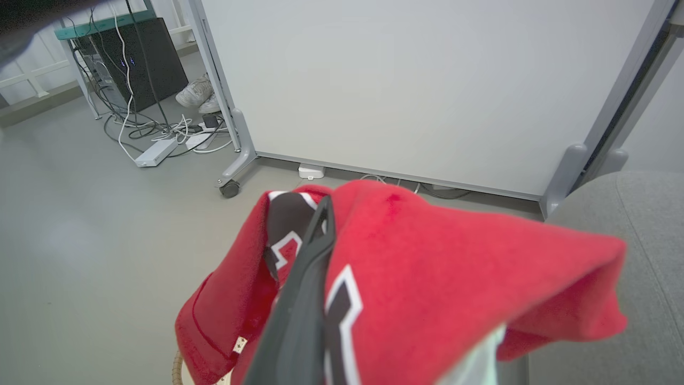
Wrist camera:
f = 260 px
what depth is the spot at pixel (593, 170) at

Approximately 58.1 cm.

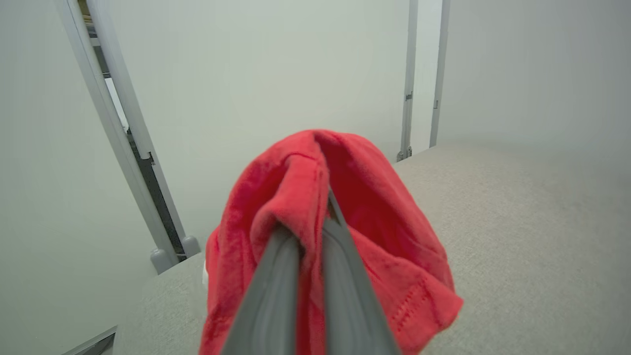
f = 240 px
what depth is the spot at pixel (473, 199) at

Approximately 47.5 cm.

